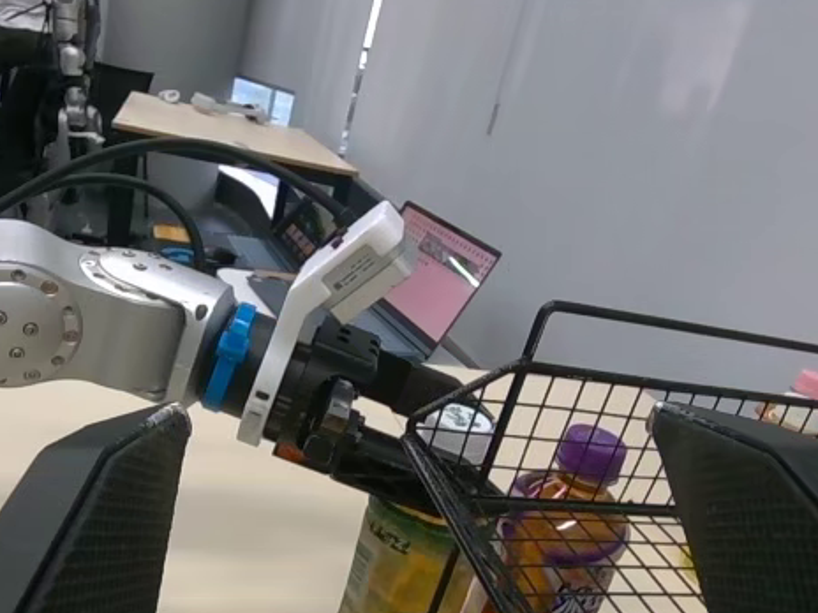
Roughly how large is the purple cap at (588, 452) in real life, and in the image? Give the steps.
Physical size ≈ 2.9 cm
Edges: (561, 443), (623, 464)
Size in pixels = √((623 − 561)² + (464 − 443)²) = 65 px
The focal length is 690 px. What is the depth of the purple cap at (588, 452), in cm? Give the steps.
Depth = focal length × physical size / size in pixels = 690 × 2.9 / 65 = 30.8 cm
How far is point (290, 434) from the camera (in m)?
0.288
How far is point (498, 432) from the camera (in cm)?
24.4
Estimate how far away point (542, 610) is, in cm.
31.9
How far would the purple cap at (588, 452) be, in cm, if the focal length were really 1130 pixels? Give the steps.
Depth = focal length × physical size / size in pixels = 1130 × 2.9 / 65 = 50.4 cm
